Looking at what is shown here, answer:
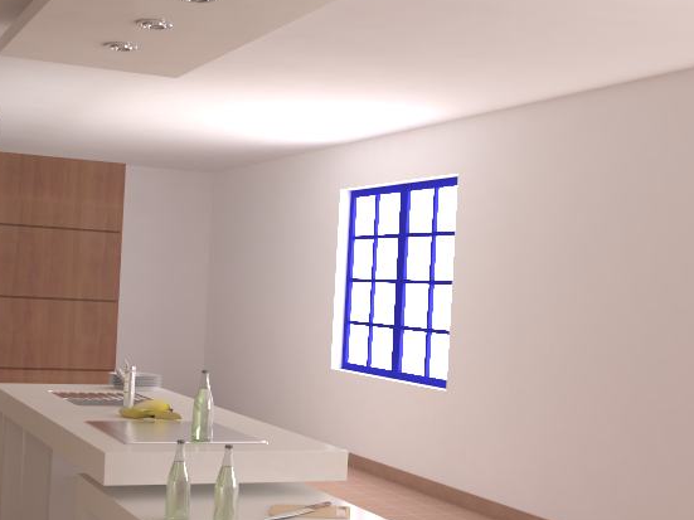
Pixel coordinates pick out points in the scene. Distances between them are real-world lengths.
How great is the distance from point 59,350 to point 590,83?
325cm

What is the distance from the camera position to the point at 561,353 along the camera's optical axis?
6.36 meters

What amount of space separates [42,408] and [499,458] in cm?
334

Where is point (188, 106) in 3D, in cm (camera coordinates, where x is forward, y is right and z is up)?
(738, -105, 102)

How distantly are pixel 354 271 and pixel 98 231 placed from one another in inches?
120

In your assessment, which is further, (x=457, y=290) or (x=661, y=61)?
(x=457, y=290)

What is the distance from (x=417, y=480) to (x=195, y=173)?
5.05 meters

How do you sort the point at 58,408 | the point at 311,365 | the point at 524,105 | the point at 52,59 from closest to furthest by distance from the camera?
1. the point at 58,408
2. the point at 52,59
3. the point at 524,105
4. the point at 311,365

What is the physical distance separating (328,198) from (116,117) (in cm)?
196

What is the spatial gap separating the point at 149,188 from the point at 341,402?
377 centimetres

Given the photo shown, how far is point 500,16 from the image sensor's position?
475cm

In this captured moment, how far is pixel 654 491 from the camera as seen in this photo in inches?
222

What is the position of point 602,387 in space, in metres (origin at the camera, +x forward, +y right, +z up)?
(6.03, 1.35, -0.68)

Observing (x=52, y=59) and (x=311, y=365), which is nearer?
(x=52, y=59)

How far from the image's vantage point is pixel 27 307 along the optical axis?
20.1ft

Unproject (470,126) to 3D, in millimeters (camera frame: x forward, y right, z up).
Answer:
(7338, 791, 860)

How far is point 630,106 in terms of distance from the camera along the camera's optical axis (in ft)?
19.7

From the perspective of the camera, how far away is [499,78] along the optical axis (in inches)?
238

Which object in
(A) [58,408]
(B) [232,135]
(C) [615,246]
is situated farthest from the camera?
(B) [232,135]

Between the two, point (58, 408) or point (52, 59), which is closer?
point (58, 408)

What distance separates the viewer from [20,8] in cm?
488

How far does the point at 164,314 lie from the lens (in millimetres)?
11394

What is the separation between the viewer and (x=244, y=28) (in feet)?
14.8
